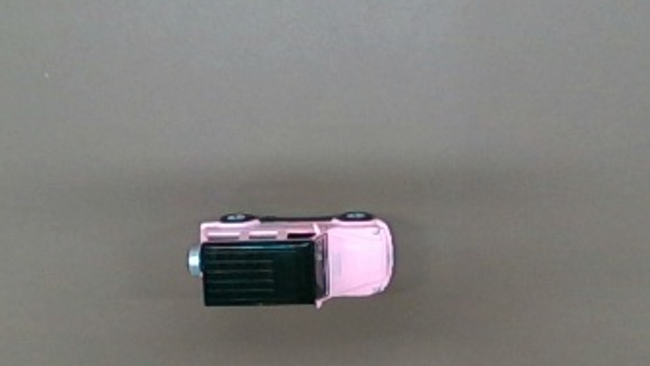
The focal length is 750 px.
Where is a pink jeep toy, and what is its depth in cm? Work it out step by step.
Pixel: (251, 259)
Opposite edges: (188, 262), (392, 259)
Apparent size = √((392 - 188)² + (262 - 259)²) = 204 px
Physical size ≈ 13.1 cm
Depth = focal length × physical size / apparent size = 750 × 13.1 / 204 = 48.2 cm
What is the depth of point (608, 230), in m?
0.510
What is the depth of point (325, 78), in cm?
49.1
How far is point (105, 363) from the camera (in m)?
0.534
